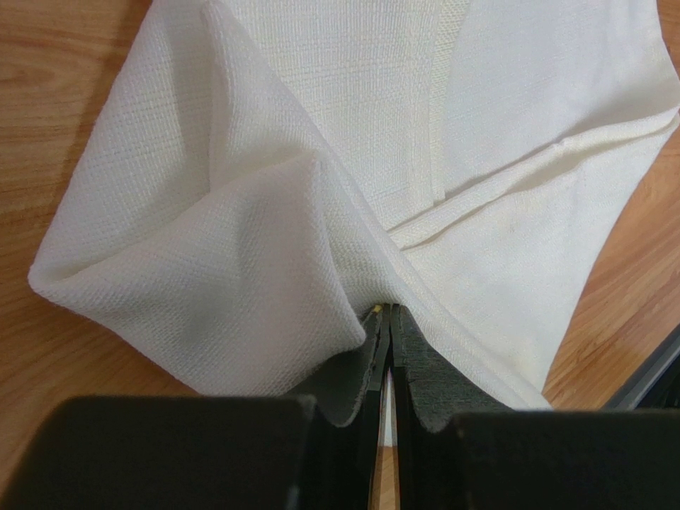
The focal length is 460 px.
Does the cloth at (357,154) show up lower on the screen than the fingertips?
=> no
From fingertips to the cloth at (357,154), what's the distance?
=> 52 mm
